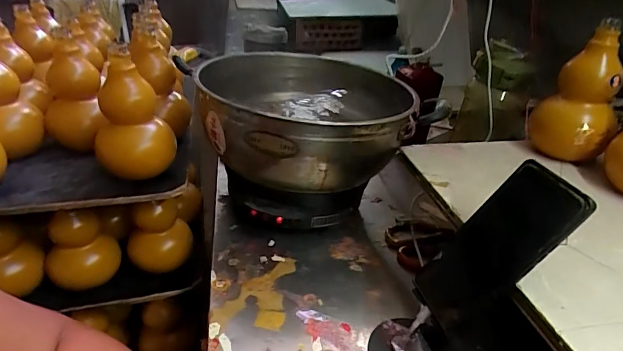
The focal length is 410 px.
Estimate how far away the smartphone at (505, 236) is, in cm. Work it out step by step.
Edges: (562, 178), (432, 309)
Physical span across the line of sight: about 16.7 cm
Span in pixels = sqrt((562 - 432)^2 + (309 - 178)^2) = 185 px
Distance from the camera = focal length * physical span / span in pixels = 410 * 16.7 / 185 = 37.0 cm
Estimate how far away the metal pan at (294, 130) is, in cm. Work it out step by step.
Edges: (198, 111), (450, 111)
Physical span across the line of sight: about 36.7 cm
Span in pixels = 450 - 198 = 252 px
Distance from the camera = focal length * physical span / span in pixels = 410 * 36.7 / 252 = 59.7 cm
